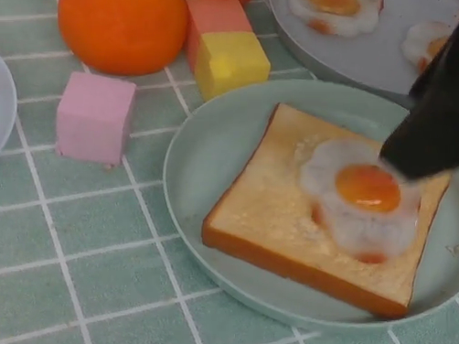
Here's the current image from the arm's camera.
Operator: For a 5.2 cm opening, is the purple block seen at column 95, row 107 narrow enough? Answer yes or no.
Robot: yes
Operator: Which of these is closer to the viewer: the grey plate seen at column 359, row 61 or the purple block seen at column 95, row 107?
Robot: the purple block
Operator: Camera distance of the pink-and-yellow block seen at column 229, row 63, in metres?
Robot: 0.498 m
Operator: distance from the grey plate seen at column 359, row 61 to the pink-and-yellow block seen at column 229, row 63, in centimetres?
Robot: 12.8 cm
